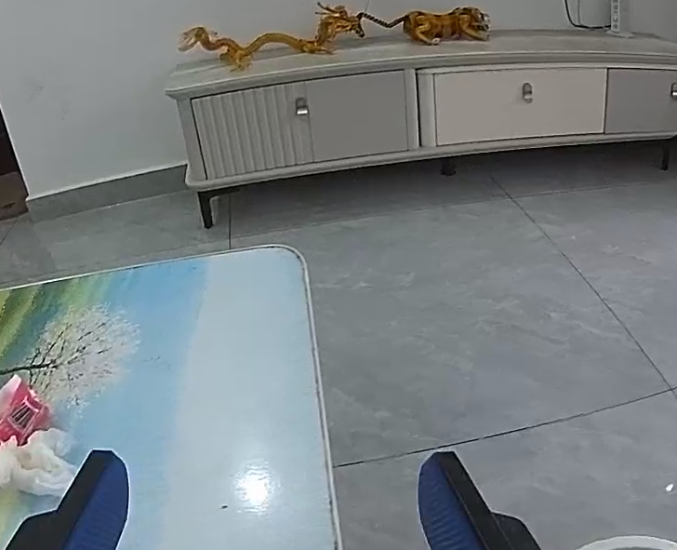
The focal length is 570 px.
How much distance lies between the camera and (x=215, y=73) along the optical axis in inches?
55.09

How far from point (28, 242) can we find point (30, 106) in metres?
0.438

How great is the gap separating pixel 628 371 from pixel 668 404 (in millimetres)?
105

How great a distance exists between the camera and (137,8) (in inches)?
57.31

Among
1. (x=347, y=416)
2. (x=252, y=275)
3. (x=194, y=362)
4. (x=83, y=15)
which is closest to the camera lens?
(x=194, y=362)

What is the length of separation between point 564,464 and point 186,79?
1237 mm

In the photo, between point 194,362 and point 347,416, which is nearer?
point 194,362

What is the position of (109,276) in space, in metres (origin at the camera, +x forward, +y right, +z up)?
(0.492, -0.208, 0.000)

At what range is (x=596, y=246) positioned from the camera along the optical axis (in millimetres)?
1329

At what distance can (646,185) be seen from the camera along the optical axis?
62.89 inches

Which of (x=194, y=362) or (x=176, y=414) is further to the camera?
(x=194, y=362)

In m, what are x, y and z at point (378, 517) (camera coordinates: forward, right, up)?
(0.770, 0.063, -0.346)

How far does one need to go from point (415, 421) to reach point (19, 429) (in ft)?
2.311

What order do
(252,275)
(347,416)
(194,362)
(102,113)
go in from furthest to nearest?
(102,113) > (347,416) > (252,275) > (194,362)

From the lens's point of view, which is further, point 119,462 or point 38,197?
point 38,197

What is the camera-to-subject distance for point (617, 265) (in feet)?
4.134

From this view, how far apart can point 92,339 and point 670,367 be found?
39.89 inches

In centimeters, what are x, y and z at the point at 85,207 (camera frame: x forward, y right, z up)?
(175.9, -83.1, 23.3)

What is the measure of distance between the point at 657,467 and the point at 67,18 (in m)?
1.796

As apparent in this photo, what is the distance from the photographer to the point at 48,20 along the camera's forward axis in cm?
141.9

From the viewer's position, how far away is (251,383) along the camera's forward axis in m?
0.367

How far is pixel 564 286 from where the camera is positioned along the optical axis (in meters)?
1.203

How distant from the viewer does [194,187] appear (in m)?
1.483
